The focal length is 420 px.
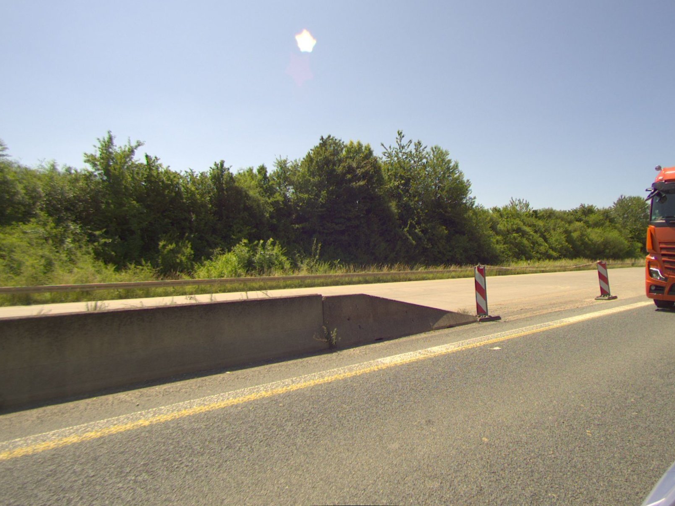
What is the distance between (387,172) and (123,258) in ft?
96.1

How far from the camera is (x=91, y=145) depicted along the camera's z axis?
2864 centimetres

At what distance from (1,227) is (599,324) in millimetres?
28395

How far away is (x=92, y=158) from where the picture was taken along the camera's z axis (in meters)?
27.9

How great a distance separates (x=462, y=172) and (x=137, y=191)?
32.4 m

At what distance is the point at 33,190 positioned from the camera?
86.9ft

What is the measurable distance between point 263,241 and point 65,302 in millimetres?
15382

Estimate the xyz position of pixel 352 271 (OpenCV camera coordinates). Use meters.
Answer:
(1.10, 1.27, 30.09)

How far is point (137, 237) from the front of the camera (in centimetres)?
2664

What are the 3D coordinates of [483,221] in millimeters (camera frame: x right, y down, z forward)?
(16231, -3392, 45675)

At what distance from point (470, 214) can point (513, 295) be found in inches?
1223

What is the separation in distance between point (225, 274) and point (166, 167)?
8.80m

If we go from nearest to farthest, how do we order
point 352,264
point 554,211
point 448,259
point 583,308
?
point 583,308
point 352,264
point 448,259
point 554,211

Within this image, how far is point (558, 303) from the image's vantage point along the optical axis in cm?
1214

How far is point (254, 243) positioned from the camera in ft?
99.6

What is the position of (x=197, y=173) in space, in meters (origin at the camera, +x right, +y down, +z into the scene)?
(-10.71, -5.83, 32.62)

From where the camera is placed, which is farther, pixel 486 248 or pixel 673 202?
pixel 486 248

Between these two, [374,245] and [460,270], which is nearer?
[460,270]

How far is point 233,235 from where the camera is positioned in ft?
105

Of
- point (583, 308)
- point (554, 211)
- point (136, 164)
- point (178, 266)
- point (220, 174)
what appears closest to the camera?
point (583, 308)

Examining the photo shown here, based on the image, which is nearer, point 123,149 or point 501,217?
point 123,149

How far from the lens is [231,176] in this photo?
32.5m

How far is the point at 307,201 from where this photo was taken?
3532 cm
